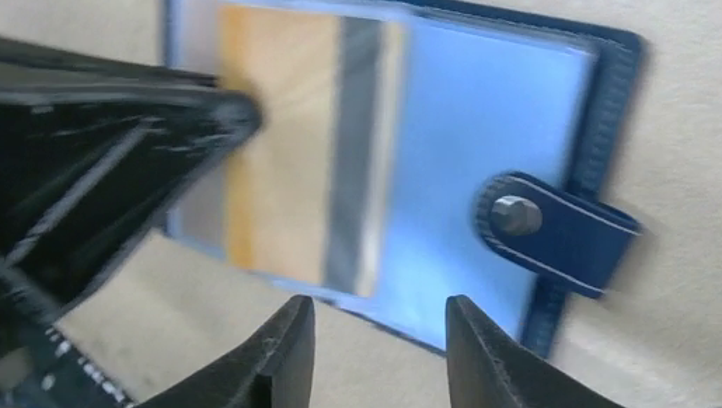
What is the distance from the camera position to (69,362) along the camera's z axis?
314 millimetres

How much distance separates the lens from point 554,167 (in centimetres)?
16.0

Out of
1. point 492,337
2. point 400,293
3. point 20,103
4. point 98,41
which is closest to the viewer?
point 492,337

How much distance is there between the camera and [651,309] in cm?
15.6

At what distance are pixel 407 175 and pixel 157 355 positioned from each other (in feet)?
0.536

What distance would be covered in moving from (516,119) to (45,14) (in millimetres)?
208

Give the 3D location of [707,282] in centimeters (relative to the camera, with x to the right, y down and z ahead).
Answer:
(8.7, 2.0, 14.7)

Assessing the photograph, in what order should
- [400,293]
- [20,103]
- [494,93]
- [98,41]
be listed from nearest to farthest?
[20,103] < [494,93] < [400,293] < [98,41]

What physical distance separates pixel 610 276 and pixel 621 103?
44mm

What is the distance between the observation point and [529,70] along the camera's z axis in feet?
0.523

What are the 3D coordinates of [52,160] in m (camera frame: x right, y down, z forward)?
(-0.076, -0.010, 0.153)

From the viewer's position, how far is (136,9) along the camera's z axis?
9.20 inches

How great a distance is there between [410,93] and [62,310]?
110 millimetres

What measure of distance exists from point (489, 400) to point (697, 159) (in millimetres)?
94

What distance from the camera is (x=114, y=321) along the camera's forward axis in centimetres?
28.9

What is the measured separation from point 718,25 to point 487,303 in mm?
92

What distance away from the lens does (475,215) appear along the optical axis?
0.172m

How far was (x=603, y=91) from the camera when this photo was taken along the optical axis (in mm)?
151

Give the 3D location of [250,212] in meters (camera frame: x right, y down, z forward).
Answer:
(-0.037, 0.003, 0.209)

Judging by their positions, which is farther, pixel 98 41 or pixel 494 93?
pixel 98 41

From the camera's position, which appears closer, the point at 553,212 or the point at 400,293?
the point at 553,212

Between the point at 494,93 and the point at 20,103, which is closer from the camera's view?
the point at 20,103

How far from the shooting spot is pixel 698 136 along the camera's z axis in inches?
5.59
